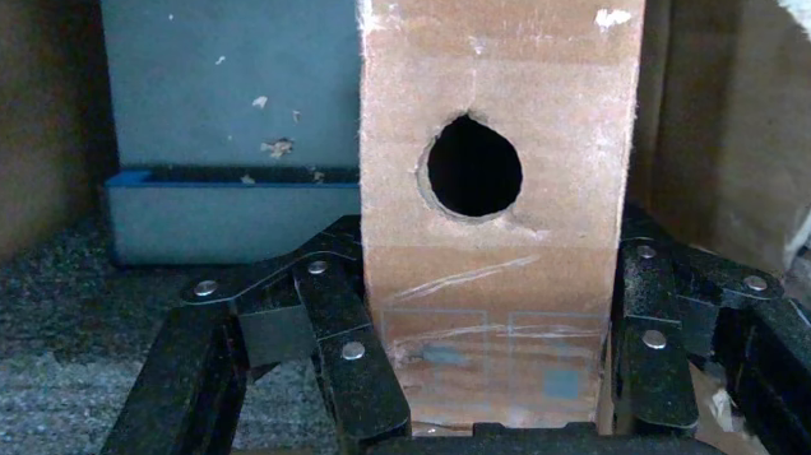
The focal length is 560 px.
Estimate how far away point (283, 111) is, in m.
0.23
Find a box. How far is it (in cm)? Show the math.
Position in the image: (494, 14)
Endpoints: (361, 147), (630, 147)
Size in the image = 630 - 361 = 269 px
Physical size ≈ 5.0 cm
Distance from the camera = focal length · physical size / size in the image = 560 · 5.0 / 269 = 10.4 cm
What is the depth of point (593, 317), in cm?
11.3
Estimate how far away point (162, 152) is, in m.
0.23
